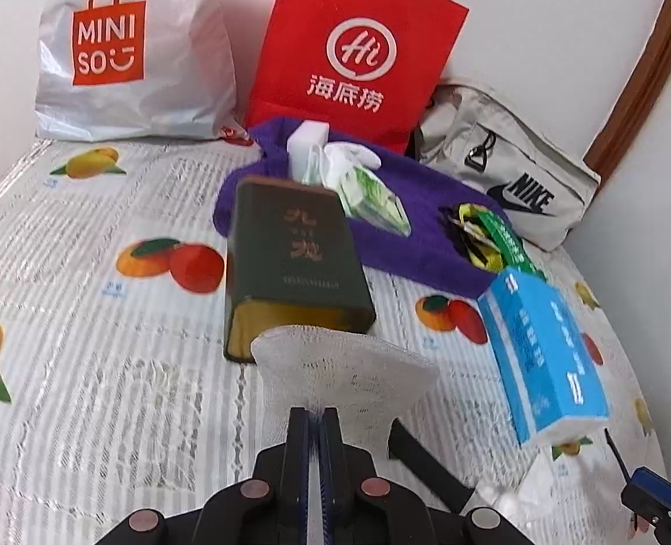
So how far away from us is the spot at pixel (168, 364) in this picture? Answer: 191 mm
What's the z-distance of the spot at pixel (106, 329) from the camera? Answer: 189 mm
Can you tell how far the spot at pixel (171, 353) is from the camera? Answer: 197 mm
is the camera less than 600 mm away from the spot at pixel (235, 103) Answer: yep
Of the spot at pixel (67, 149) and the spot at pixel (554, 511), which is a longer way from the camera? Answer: the spot at pixel (67, 149)
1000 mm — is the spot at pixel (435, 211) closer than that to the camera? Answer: yep
